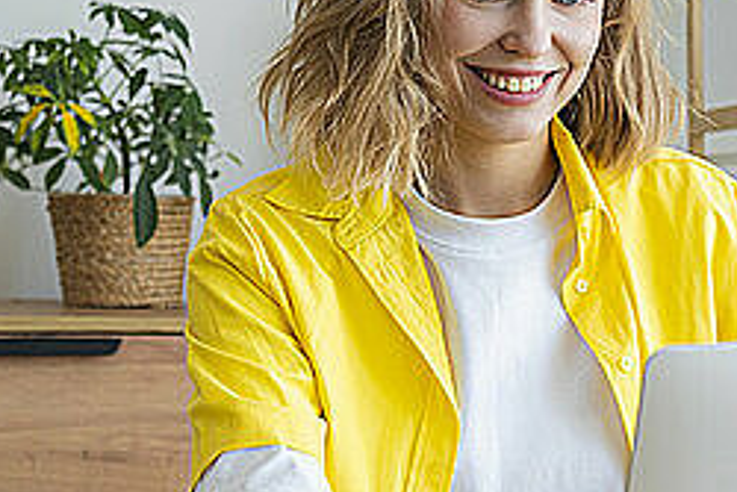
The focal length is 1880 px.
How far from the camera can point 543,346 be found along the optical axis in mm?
1620

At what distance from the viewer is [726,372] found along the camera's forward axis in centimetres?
92

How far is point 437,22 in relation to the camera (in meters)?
1.60

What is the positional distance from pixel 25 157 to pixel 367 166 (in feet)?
5.32

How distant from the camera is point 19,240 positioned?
3232mm

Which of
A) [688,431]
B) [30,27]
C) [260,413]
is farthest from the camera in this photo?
[30,27]

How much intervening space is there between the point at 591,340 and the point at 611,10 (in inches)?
12.6

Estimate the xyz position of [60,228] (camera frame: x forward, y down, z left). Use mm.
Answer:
(2983, -27, 476)

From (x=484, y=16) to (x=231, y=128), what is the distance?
5.57ft

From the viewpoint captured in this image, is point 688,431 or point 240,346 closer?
point 688,431

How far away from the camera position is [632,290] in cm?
163

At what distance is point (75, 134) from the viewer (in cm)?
290

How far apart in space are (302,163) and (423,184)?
0.11m

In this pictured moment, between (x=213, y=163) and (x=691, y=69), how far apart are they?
0.83m

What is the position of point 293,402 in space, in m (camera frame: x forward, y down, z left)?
(1.50, 0.12, 0.06)

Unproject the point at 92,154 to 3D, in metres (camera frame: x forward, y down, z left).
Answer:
(2.95, -0.14, 0.42)

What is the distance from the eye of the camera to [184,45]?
3.16 metres

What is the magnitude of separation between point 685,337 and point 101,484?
1.35m

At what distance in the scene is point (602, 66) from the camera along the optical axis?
1714 mm

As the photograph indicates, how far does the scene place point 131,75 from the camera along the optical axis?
3070 mm

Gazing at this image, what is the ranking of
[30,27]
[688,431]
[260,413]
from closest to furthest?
[688,431] → [260,413] → [30,27]

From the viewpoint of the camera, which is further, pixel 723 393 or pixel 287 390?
pixel 287 390

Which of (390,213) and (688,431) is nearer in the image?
(688,431)
